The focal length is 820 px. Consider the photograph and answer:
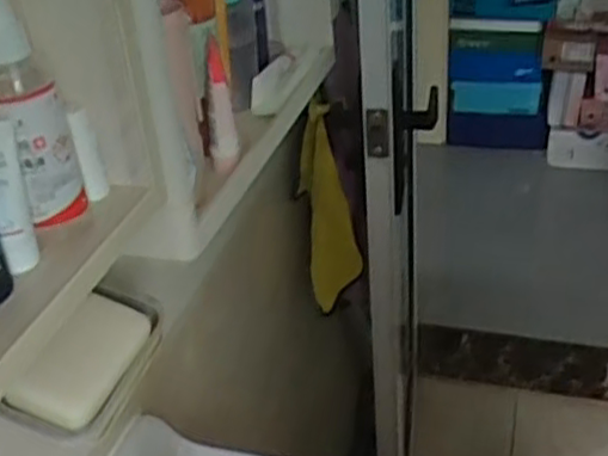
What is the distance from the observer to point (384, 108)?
85.9 cm

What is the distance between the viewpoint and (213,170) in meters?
0.67

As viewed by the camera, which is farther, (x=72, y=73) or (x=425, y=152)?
(x=425, y=152)

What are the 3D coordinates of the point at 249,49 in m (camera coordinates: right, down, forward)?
(-0.051, -0.166, 0.763)

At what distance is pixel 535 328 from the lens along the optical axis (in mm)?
2412

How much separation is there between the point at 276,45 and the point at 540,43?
1.26 m

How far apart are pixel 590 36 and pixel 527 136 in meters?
0.44

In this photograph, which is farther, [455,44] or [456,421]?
[455,44]

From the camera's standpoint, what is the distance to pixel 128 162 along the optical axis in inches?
19.74

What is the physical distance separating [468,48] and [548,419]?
110.3cm

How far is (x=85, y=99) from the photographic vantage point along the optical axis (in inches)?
19.09

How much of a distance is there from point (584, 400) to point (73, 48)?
1391 millimetres

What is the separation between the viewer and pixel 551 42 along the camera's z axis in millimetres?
1987

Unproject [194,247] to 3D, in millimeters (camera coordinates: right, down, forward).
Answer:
(-78, 14, 585)

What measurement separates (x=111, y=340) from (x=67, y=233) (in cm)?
11.2

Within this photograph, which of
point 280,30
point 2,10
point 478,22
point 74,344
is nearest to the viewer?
point 2,10

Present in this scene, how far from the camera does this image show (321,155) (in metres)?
1.08

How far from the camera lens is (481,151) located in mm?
2378

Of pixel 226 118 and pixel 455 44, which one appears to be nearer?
pixel 226 118

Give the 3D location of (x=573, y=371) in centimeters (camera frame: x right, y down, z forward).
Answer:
(54.8, 29.3, 169.7)

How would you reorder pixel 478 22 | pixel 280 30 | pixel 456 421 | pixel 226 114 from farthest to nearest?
pixel 478 22
pixel 456 421
pixel 280 30
pixel 226 114

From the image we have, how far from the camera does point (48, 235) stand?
1.475 feet

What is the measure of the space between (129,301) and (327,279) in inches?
23.24
